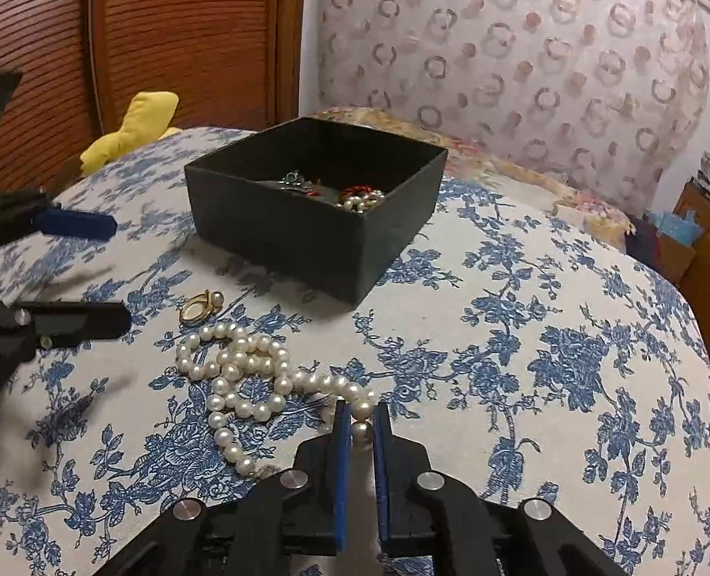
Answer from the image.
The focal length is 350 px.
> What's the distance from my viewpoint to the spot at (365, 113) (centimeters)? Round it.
Somewhere near 131 centimeters.
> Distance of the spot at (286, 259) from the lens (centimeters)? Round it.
It's about 19 centimeters away.
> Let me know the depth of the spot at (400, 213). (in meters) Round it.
Somewhere near 0.19 meters.
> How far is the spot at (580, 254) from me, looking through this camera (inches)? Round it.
Its depth is about 10 inches.
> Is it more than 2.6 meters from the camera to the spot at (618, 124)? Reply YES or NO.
NO
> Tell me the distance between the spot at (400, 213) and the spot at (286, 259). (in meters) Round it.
0.07 meters
